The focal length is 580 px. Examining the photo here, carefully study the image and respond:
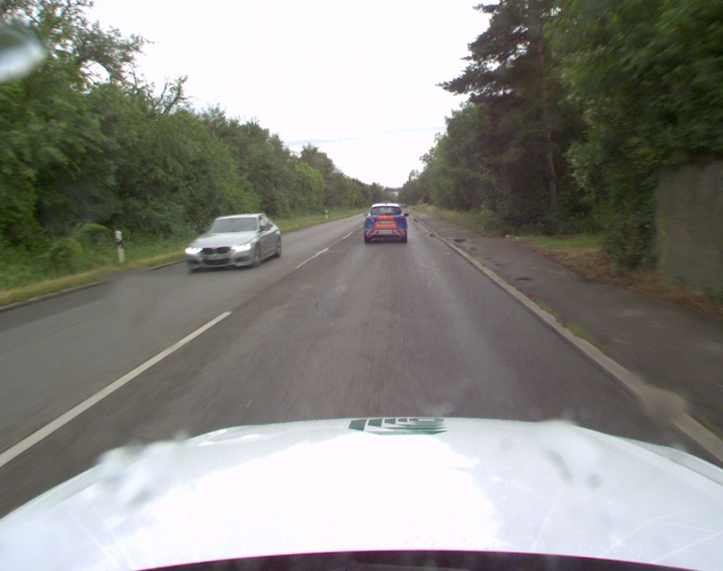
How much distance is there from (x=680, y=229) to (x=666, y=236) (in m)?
0.32

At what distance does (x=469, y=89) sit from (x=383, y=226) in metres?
5.89

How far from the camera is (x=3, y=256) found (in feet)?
54.1

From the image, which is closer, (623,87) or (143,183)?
(623,87)

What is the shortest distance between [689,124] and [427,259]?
8760 millimetres

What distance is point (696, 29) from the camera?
6.31m

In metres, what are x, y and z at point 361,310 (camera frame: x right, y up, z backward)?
(0.03, -0.31, -8.32)

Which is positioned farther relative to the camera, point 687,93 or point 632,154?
point 632,154

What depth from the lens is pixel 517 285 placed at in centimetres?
993

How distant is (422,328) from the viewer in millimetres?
7099

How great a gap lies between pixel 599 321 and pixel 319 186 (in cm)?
7298

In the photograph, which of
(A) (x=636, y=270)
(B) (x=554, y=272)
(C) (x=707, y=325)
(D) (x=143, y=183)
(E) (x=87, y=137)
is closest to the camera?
(C) (x=707, y=325)

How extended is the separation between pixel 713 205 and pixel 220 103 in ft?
190

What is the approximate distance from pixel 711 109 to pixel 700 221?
1.65 metres

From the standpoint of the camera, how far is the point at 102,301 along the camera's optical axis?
11177 mm

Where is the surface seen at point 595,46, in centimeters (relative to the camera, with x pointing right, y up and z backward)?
(382, 382, -881)

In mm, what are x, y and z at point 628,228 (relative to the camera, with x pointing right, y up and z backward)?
(4623, 976, -9756)

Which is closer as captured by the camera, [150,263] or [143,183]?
[150,263]

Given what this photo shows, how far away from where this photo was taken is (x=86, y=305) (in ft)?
36.2

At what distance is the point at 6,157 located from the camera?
16001mm

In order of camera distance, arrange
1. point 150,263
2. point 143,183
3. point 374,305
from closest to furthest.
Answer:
point 374,305, point 150,263, point 143,183

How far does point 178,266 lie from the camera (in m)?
17.4

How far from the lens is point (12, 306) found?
1071cm
